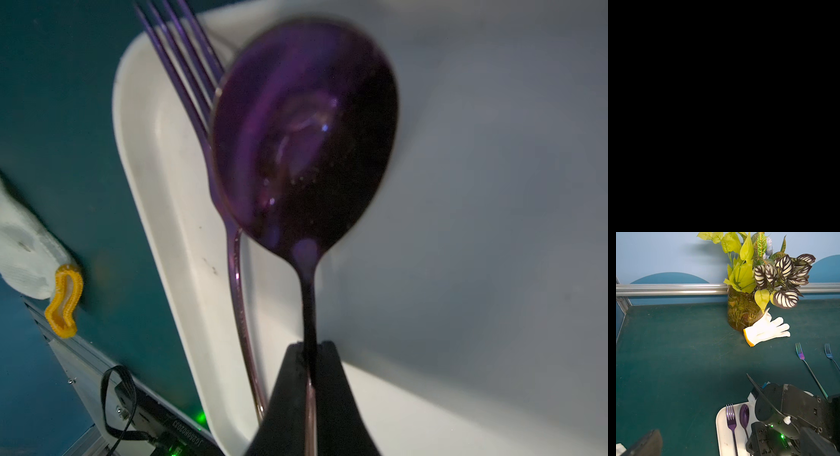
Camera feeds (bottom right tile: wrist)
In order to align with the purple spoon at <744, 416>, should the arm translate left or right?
Right

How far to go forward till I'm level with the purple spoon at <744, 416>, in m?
Around 0.201 m

